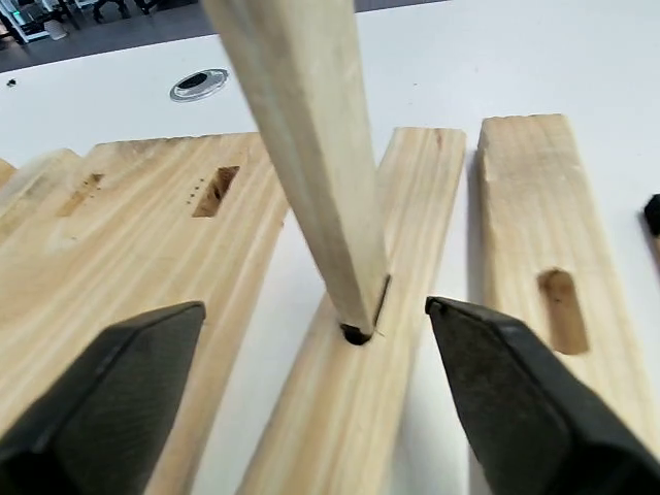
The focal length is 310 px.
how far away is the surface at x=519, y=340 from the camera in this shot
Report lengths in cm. 6.1 cm
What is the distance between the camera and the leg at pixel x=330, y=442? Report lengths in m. 0.095 m
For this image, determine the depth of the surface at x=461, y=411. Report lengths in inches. 3.2 in
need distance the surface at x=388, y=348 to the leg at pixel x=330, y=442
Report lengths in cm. 3.5 cm
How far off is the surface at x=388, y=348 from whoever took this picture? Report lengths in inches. 4.2 in
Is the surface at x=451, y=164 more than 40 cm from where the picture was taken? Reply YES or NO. NO
